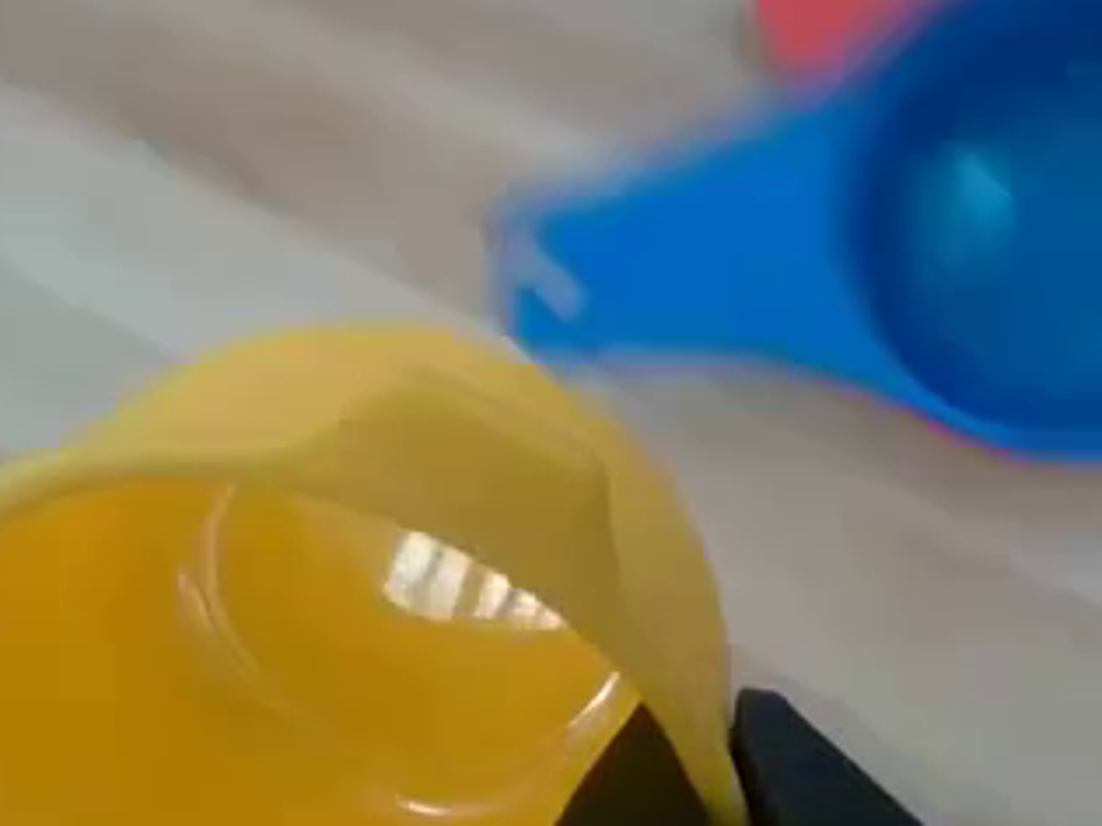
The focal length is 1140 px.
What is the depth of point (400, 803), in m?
0.133
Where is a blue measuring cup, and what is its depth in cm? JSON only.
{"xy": [1040, 229], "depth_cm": 20.2}
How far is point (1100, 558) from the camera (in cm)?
22.6
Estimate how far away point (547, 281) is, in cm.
20.6
